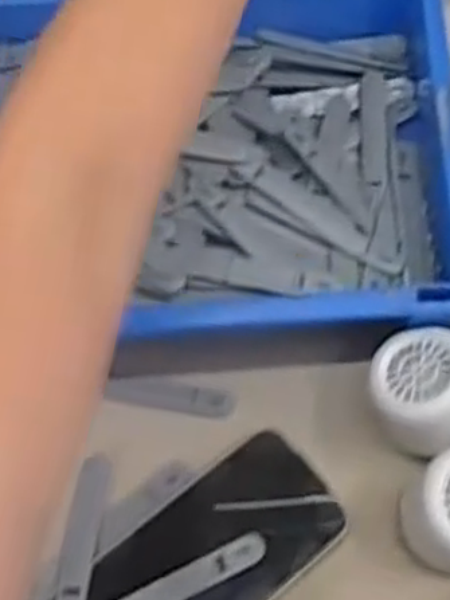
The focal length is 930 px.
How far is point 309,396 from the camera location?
20.83 inches

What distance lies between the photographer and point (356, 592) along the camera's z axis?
0.492 metres

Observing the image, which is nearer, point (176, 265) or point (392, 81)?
point (176, 265)

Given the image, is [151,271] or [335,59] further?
[335,59]

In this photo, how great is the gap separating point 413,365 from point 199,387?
4.93 inches

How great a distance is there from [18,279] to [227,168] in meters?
0.219

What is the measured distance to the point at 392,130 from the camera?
547 mm

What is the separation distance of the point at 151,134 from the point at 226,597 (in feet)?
0.828

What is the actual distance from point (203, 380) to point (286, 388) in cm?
4.8

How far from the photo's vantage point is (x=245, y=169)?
1.689 ft

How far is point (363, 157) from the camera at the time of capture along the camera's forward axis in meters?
0.544

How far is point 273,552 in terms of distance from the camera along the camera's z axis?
49.6cm

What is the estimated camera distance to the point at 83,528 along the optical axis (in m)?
0.517

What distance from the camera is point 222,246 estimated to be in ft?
1.658

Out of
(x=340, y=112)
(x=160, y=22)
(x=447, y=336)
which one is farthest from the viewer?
(x=340, y=112)

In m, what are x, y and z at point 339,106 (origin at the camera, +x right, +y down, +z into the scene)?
(0.069, -0.118, 0.558)

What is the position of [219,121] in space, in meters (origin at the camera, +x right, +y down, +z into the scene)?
(-0.003, -0.103, 0.537)

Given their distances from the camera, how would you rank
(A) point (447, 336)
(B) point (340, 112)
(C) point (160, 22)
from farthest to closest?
(B) point (340, 112)
(A) point (447, 336)
(C) point (160, 22)

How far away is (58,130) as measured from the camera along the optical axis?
346 mm

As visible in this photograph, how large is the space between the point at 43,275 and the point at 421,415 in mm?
236

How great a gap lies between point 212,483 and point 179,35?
25.0 cm

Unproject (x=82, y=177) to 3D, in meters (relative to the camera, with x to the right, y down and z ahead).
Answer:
(-0.051, -0.045, 0.346)

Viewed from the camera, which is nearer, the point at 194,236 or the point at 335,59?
the point at 194,236
